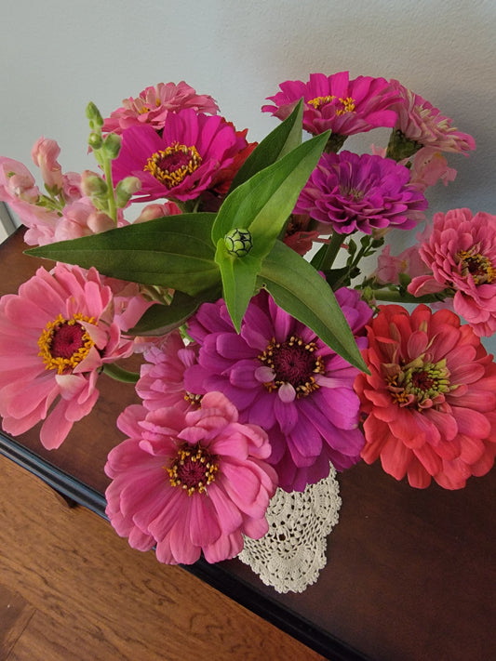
(1) What's the spatial distance between the broad green leaf seen at (147, 252) and the dark flower center seen at (293, 364)? (in inches) No need to be exact. Return JSON.
Solution: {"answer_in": 4}
(2) The dark flower center seen at (293, 364) is less than 7 inches from camera, true? Return JSON.
Solution: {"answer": false}
(3) please estimate depth for the broad green leaf seen at (147, 252)
(in inches) No need to be exact. Return JSON.
Solution: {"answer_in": 13}
(4) Is the surface at (228, 381) less than 20 inches out from the lens? Return JSON.
Solution: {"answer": true}
(5) What's the depth of the surface at (442, 265) in this frame? (in inches) No need to be exact. Return JSON.
Solution: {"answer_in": 14}
(6) Estimate how far the surface at (262, 194) lies from the surface at (442, 265) in the physical scene. (in inches) No need to be exact. Return JSON.
Solution: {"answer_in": 4}
